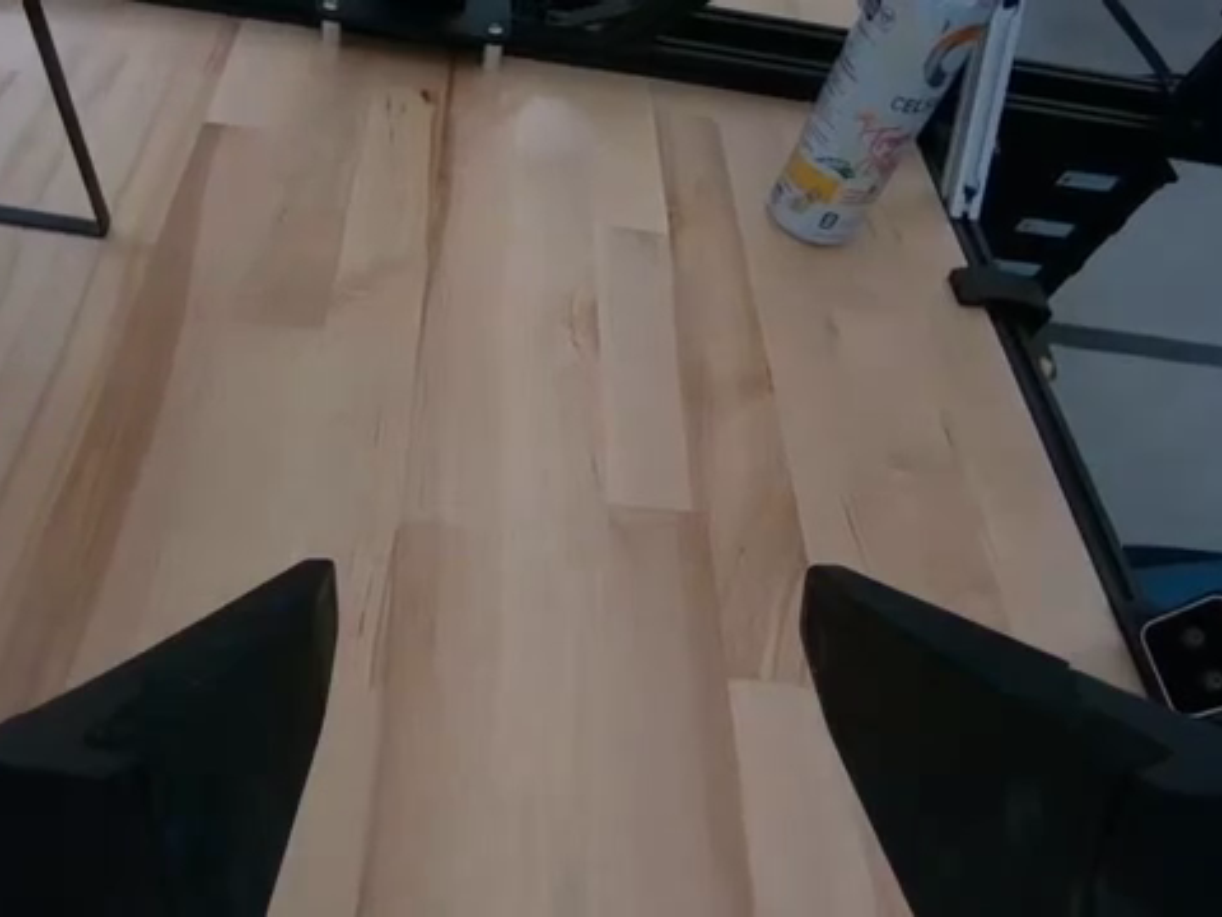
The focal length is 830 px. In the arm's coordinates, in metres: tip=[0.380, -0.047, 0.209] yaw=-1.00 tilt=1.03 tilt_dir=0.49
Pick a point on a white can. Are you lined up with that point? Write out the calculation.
White can: pixel (910, 39)
Spot straight below the gripper: below the picture
Gap right in the picture ≈ 0.187 m
Gap up in the picture ≈ 0.354 m
Picture right, in the arm's axes = (cos(yaw), sin(yaw)) = (cos(-1.00), sin(-1.00)) = (0.540, -0.841)
Picture up, in the arm's axes = (-sin(yaw), cos(yaw)) = (0.841, 0.540)
Move = gap right * picture right + gap up * picture up = 0.187 * (0.540, -0.841) + 0.354 * (0.841, 0.540) = (0.399, 0.034) m
New position = tip + move = (0.380, -0.047) + (0.399, 0.034) = (0.779, -0.013) m
Length of the move = sqrt(0.399^2 + 0.034^2) = 0.400 m
Lined up (within 0.02 m)? 0.400 >= 0.02, so no
